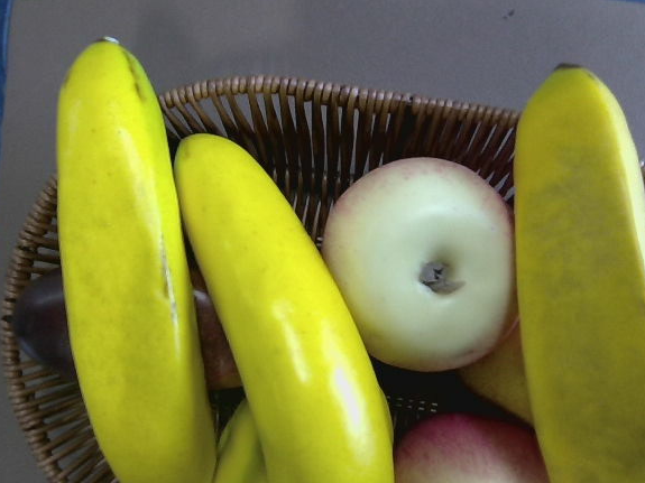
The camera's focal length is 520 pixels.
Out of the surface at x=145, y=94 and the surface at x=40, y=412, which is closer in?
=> Looks like the surface at x=145, y=94.
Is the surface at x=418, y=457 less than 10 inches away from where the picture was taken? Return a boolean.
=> true
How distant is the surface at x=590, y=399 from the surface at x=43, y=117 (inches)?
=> Around 10.6 inches, point to point.
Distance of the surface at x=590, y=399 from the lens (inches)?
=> Looks like 5.8 inches.
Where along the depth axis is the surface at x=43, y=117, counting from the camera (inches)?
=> The camera is 10.3 inches from the surface at x=43, y=117.
